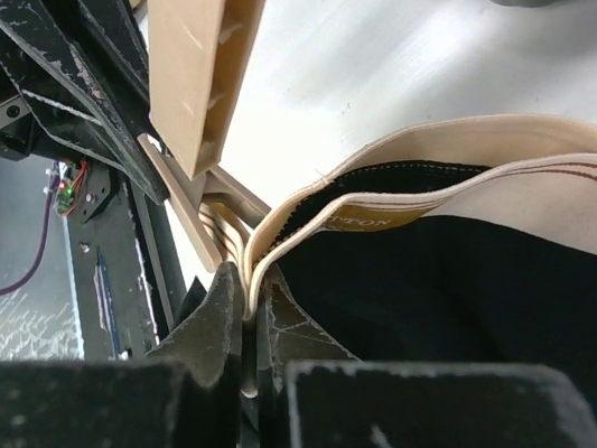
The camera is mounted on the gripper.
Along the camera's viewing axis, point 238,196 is 0.18 m out.
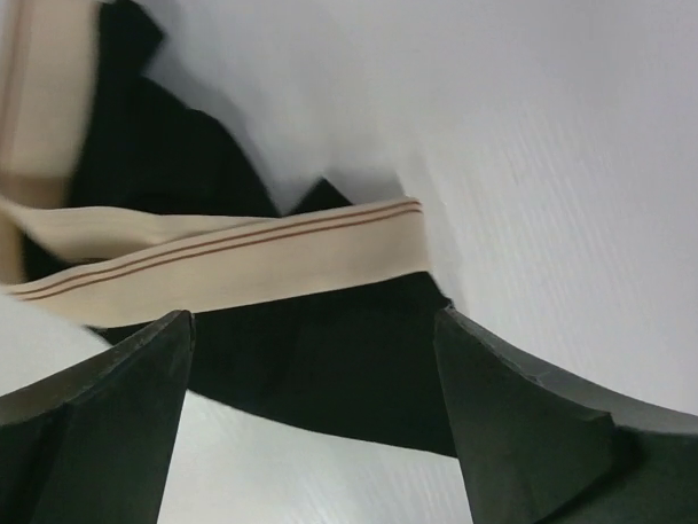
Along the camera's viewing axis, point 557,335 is 0.27 m out.
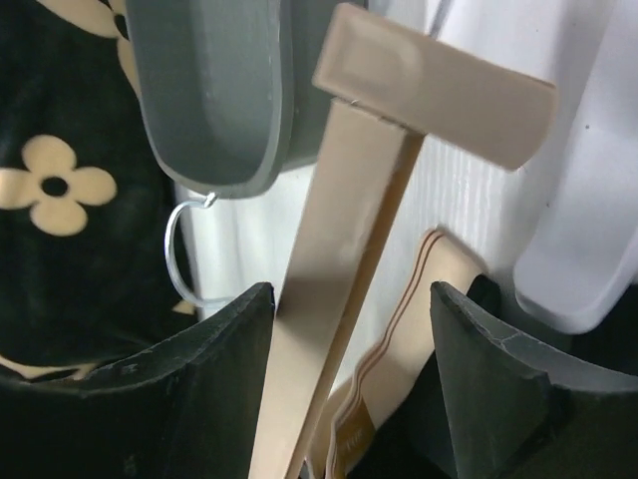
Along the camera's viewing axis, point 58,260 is 0.49 m out.
